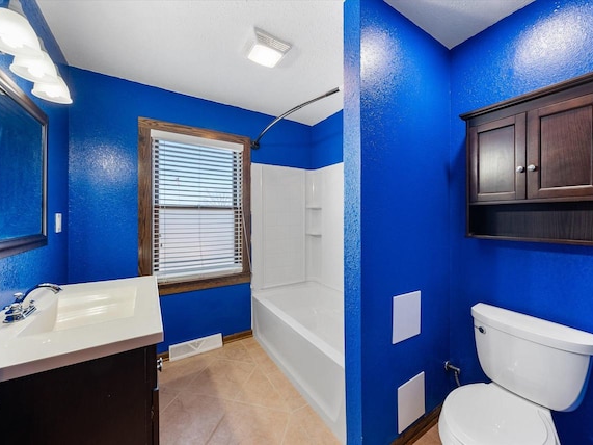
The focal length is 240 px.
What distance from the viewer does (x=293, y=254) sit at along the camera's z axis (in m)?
3.00

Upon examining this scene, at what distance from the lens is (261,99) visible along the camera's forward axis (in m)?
2.44

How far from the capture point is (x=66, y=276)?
1.91 m

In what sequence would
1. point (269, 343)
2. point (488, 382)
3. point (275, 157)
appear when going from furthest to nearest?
point (275, 157)
point (269, 343)
point (488, 382)

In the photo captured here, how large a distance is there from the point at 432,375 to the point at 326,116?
2628 millimetres

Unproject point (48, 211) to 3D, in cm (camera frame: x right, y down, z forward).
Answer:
(-151, -7, 151)

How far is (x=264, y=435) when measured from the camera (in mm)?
1497

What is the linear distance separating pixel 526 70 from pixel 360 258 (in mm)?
1383

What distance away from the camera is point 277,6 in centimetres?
135

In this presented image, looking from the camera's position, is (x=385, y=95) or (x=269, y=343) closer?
(x=385, y=95)

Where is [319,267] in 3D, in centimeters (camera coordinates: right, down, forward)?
(29, 56, 301)

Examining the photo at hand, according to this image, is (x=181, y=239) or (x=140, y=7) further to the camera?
(x=181, y=239)

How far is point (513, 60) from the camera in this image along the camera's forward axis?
1358mm

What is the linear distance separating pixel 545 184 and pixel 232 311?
2.63m

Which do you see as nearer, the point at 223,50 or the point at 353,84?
the point at 353,84

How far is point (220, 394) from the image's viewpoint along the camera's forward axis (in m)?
1.84

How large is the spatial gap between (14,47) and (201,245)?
72.5 inches

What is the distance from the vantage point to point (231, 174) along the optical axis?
263cm

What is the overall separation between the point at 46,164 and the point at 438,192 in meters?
2.39

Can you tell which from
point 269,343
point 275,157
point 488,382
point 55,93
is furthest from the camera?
point 275,157

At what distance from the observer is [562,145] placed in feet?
3.64

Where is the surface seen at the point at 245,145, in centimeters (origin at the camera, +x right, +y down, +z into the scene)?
(-54, -84, 264)

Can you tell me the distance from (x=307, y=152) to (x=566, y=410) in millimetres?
2904
